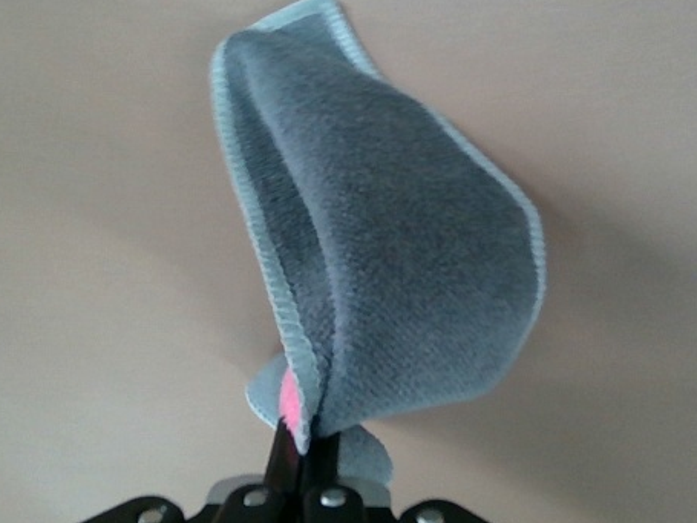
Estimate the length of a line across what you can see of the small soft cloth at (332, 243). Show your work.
Physical size: about 13.1 cm
Edges: (218, 127), (479, 393)
Size in pixels = sqrt((479 - 218)^2 + (393 - 127)^2) = 373 px
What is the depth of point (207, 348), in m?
0.294
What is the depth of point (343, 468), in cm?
13.5
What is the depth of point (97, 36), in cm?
24.7
